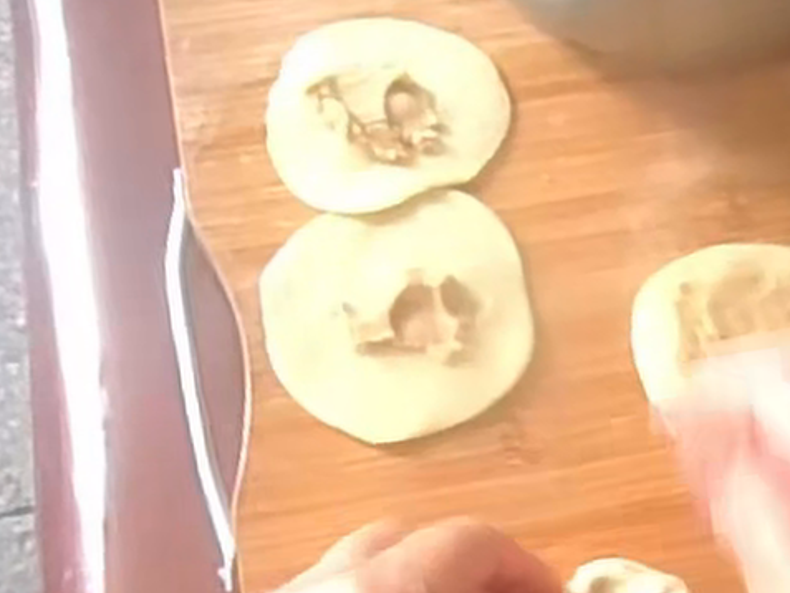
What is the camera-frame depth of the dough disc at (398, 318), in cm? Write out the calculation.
Opposite edges: (260, 318), (534, 318)
True size parallel to the image plane ≈ 8.2 cm
Size in pixels = 534 − 260 = 274 px
Focal length ≈ 1310 px
Depth = focal length × true size ÷ size in pixels = 1310 × 8.2 ÷ 274 = 39.2 cm
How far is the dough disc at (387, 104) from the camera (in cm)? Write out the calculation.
Opposite edges: (264, 117), (512, 117)
True size parallel to the image plane ≈ 8.0 cm
Size in pixels = 512 − 264 = 248 px
Depth = focal length × true size ÷ size in pixels = 1310 × 8.0 ÷ 248 = 42.3 cm
